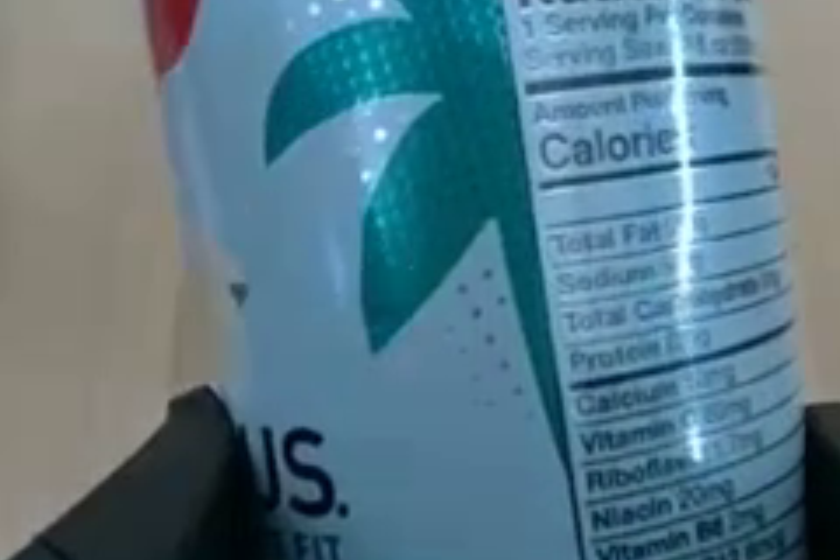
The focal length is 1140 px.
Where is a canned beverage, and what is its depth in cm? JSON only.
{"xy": [449, 1], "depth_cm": 8.3}
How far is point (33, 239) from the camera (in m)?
0.24
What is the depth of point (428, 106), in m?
0.08
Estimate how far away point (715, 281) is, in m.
0.09
